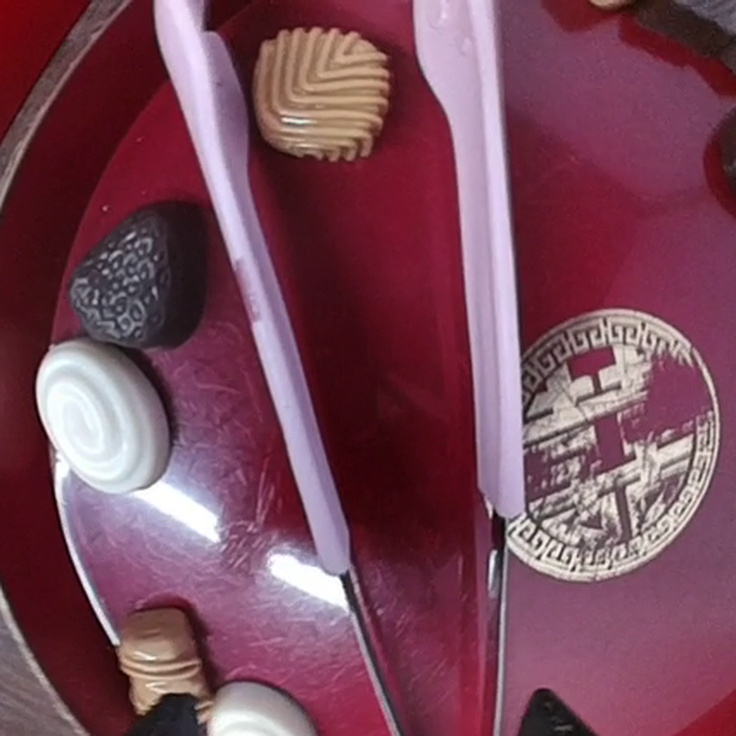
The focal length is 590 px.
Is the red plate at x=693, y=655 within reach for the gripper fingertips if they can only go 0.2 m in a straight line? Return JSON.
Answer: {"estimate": true}
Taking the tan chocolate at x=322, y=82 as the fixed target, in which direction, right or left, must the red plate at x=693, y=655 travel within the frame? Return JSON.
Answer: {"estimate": "left"}
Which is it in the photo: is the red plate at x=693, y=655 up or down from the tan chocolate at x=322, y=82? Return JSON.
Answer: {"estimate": "down"}
